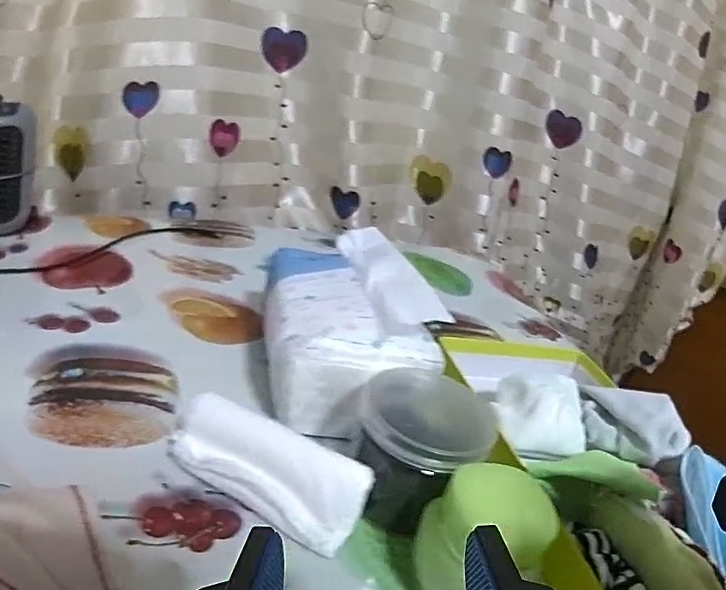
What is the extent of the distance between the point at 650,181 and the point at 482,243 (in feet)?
1.292

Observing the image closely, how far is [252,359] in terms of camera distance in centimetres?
35.8

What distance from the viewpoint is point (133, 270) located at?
1.430 ft

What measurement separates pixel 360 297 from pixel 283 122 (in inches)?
18.40

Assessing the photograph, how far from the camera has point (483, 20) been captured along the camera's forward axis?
2.174 feet

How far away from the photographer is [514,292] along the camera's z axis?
0.612 meters

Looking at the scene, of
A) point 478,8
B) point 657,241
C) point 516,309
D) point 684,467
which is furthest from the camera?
point 657,241

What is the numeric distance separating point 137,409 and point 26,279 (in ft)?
0.657

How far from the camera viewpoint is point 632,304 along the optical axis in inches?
40.75

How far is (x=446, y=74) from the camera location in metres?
0.709

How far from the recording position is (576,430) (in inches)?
12.46

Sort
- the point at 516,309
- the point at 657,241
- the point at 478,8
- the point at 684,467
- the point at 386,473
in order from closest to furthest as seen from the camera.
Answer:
the point at 386,473 < the point at 684,467 < the point at 516,309 < the point at 478,8 < the point at 657,241

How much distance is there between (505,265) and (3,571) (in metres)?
0.872

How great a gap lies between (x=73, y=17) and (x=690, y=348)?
1247 mm

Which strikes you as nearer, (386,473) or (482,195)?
(386,473)

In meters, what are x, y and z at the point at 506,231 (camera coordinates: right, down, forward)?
(0.236, -0.111, 0.858)

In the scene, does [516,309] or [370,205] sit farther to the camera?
[370,205]

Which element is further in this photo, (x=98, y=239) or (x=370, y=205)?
(x=370, y=205)

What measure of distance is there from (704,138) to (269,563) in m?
1.068

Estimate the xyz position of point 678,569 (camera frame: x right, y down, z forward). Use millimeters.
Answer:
(166, 134, 210)

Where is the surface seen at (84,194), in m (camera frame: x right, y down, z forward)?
(-0.353, -0.143, 0.605)

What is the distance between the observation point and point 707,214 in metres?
0.862

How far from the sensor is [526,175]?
32.88 inches
